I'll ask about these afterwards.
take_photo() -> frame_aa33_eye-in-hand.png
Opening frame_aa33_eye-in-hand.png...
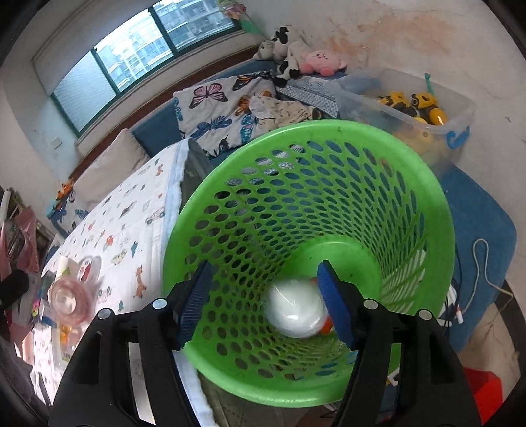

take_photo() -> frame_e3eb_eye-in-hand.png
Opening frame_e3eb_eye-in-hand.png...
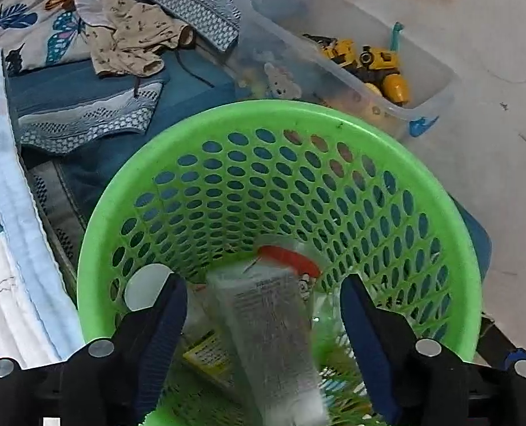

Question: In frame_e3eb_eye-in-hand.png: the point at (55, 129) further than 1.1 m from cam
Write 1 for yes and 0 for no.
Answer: 0

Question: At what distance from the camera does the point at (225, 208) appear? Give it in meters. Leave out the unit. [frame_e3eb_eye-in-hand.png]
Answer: 0.353

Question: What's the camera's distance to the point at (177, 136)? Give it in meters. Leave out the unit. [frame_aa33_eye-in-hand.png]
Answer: 1.094

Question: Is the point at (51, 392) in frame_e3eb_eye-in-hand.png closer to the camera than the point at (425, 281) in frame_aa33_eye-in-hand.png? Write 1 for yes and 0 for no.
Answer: 1

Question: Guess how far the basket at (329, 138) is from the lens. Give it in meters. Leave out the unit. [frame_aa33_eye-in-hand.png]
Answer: 0.209

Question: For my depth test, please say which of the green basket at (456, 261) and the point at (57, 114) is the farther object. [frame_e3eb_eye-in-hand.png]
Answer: point at (57, 114)

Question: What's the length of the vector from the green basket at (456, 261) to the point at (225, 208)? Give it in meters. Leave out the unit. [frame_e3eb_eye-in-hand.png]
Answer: 0.222

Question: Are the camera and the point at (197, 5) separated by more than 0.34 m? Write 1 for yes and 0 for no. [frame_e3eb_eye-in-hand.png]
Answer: 1

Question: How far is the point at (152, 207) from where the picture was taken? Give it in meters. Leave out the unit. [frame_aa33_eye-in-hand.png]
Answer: 0.330

